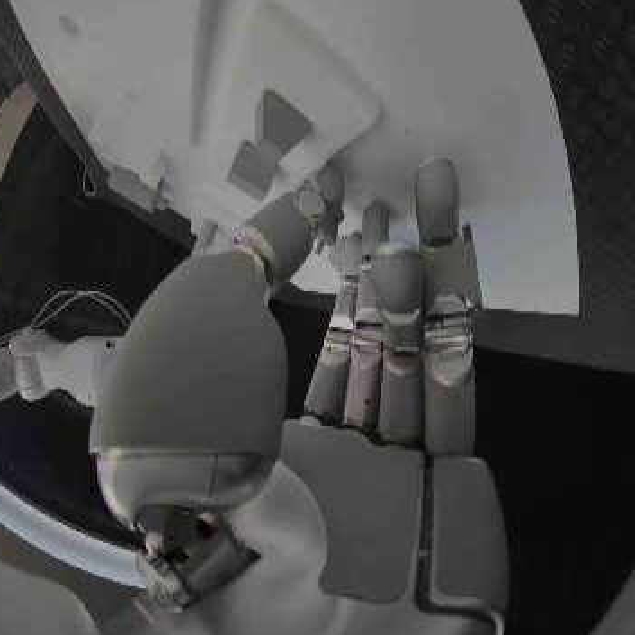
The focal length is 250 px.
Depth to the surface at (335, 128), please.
Roughly 83 mm.
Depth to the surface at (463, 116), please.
Roughly 65 mm.
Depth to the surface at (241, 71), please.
Roughly 69 mm.
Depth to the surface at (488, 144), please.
Roughly 70 mm.
